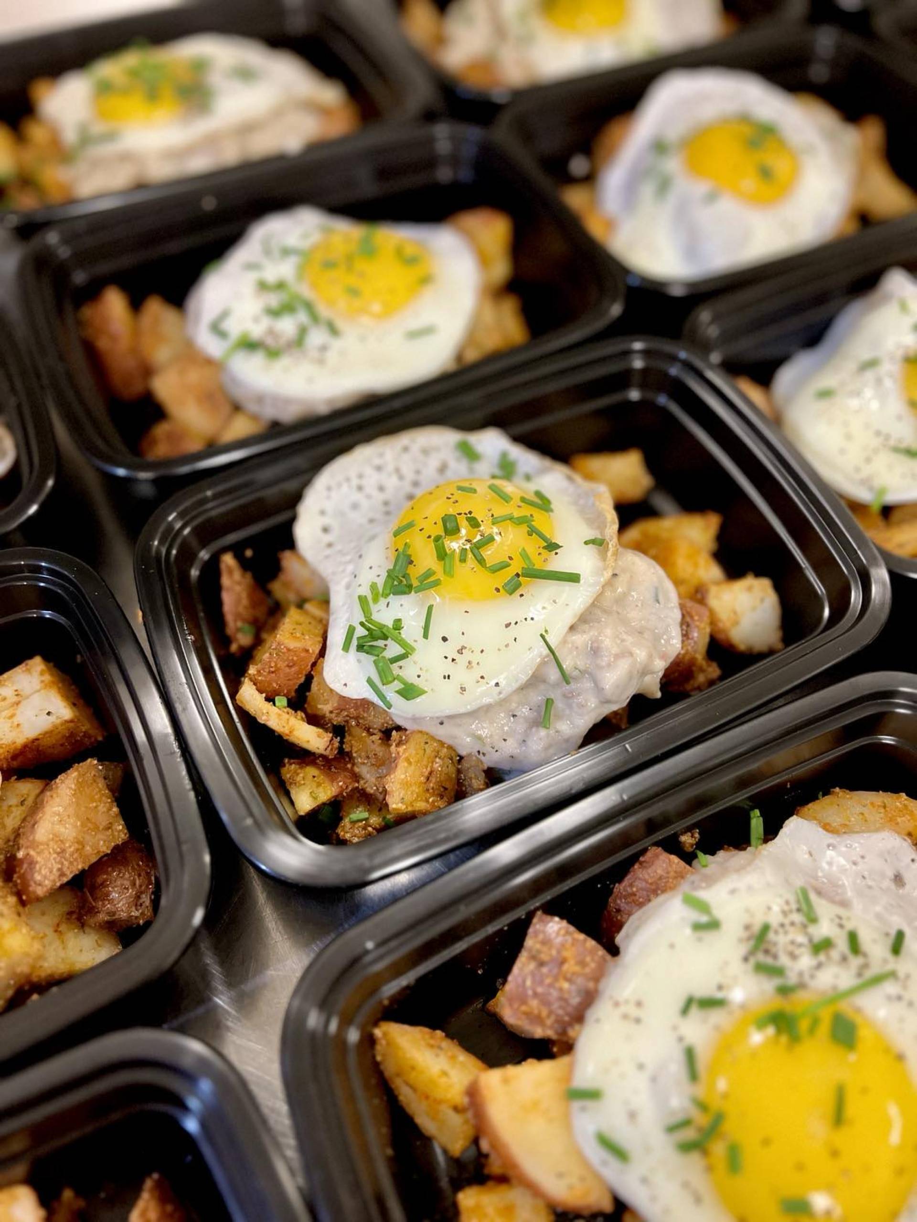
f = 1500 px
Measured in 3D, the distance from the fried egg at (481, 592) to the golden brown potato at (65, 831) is 12.6 cm.
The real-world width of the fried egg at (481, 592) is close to 8.4 cm.
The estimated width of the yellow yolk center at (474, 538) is 4.4 cm.
